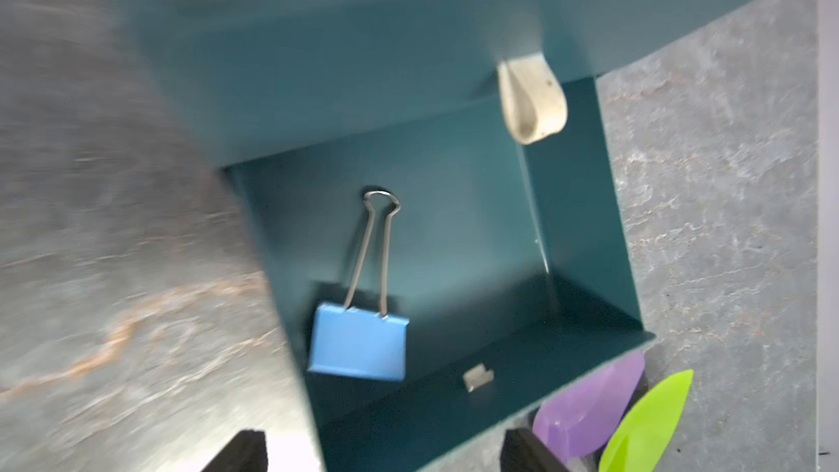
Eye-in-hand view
whats the distance gripper tips -> the blue binder clip
0.090 meters
